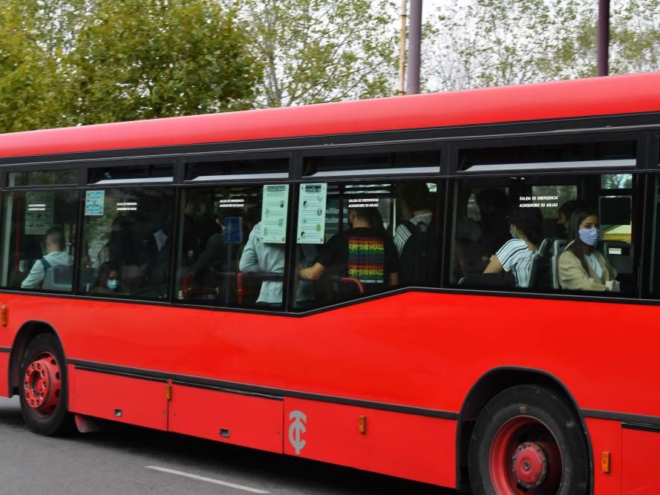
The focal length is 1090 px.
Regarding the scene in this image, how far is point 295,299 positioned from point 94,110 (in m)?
18.8

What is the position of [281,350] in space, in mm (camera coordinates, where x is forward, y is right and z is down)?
(7969, -359, 756)

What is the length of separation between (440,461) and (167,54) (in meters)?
19.3

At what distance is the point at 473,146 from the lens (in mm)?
6893

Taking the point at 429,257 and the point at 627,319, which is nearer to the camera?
the point at 627,319

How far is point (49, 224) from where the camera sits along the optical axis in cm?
1046

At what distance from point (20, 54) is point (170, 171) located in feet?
83.8

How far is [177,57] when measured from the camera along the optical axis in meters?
24.8

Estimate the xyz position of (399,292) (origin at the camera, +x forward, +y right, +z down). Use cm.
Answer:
(722, 46, 30)

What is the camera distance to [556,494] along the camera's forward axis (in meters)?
6.41

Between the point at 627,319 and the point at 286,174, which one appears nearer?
the point at 627,319

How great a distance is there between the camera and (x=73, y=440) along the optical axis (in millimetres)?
10326

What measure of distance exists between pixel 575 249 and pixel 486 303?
69cm

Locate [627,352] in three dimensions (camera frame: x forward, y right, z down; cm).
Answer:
(594, 162, 57)

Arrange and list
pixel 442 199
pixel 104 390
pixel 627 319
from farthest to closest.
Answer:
pixel 104 390, pixel 442 199, pixel 627 319

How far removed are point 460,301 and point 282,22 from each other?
28551mm

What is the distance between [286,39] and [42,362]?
25327 millimetres

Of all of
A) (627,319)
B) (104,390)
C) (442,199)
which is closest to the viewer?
(627,319)

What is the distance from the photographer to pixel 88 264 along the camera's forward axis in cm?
999

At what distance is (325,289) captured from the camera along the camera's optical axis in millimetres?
7766

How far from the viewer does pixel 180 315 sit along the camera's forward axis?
8.86 m

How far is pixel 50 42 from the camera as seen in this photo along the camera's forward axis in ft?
137

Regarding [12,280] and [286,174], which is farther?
[12,280]
